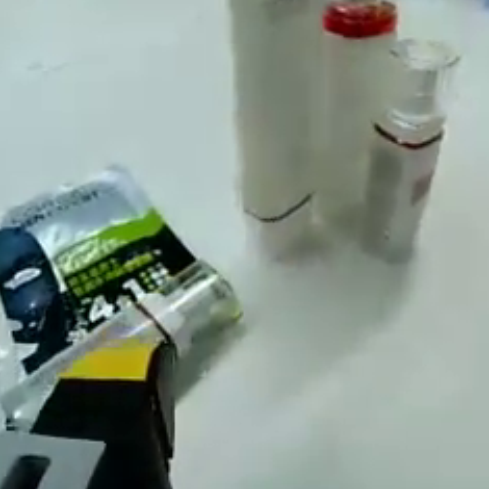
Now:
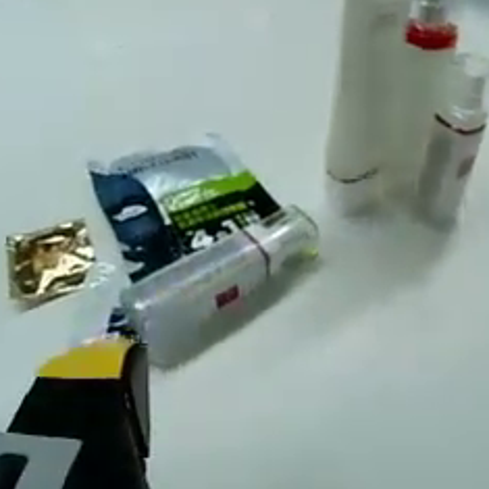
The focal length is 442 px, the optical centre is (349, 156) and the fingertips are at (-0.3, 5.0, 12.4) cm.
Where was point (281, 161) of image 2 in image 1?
[196, 194]
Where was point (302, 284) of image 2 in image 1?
[228, 353]
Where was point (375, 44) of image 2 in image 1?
[279, 38]
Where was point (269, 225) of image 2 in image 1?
[178, 285]
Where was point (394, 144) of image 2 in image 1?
[324, 166]
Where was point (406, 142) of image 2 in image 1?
[340, 161]
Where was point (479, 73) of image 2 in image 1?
[428, 65]
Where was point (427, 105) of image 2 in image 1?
[363, 112]
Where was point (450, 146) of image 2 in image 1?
[399, 164]
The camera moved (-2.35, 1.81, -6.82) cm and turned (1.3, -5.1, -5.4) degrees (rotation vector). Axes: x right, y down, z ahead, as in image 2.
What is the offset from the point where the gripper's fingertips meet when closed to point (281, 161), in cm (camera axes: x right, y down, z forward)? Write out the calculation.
Match in image 1: (196, 194)
Lens distortion: too large to triangulate
Estimated depth ≈ 35.6 cm
Right of the camera = (x − centre x) × depth ÷ focal length = (281 − 349) × 35.6 ÷ 442 = -5.5 cm
Down from the camera = (y − centre y) × depth ÷ focal length = (161 − 156) × 35.6 ÷ 442 = 0.4 cm
From the fingertips = (right, down, depth) − fingertips = (-5.5, 0.4, 35.6) − (-0.3, 5.0, 12.4) = (-5.2, -4.6, 23.2) cm
If I closed now, would that point be between the fingertips? no
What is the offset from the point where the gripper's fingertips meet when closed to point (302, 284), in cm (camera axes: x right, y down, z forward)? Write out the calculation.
Match in image 1: (228, 353)
Lens distortion: too large to triangulate
Estimated depth ≈ 26.0 cm
Right of the camera ≈ -2.8 cm
Down from the camera ≈ 7.7 cm
From the fingertips = (right, down, depth) − fingertips = (-2.8, 7.7, 26.0) − (-0.3, 5.0, 12.4) = (-2.5, 2.7, 13.6) cm
If I closed now, would that point be between the fingertips? no
